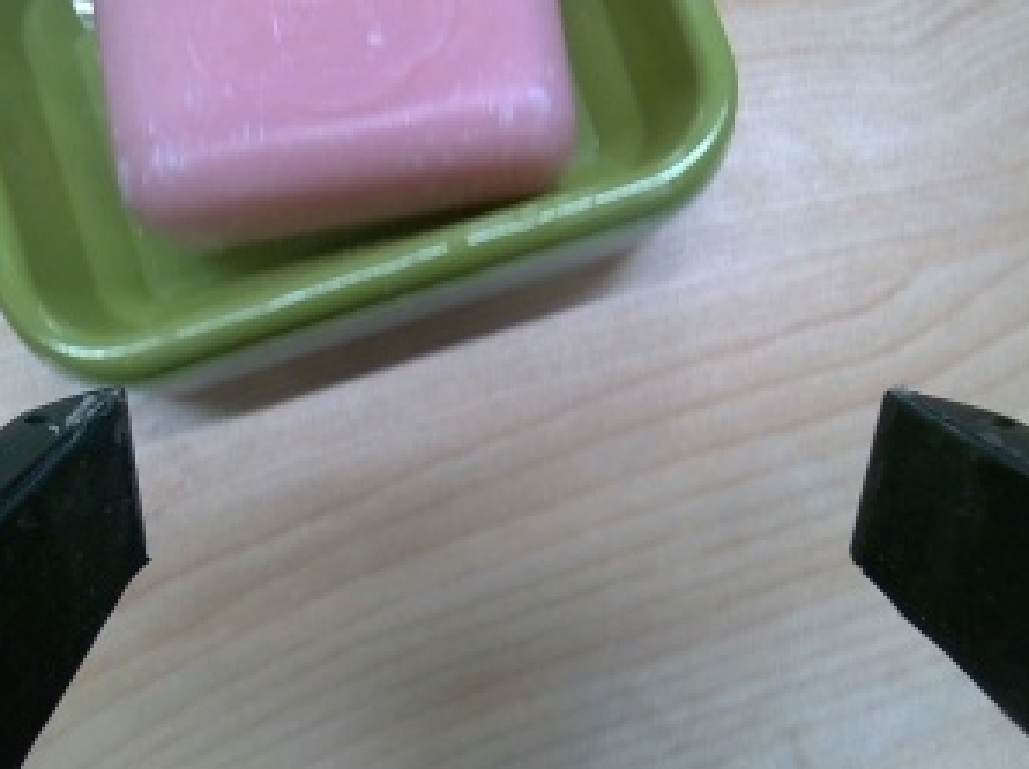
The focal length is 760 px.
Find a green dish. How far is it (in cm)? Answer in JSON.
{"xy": [116, 289], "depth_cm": 14.6}
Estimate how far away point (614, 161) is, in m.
0.15
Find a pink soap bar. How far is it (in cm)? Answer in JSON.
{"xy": [320, 109], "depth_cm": 11.5}
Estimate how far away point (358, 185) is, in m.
0.12
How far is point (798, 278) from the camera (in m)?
0.16
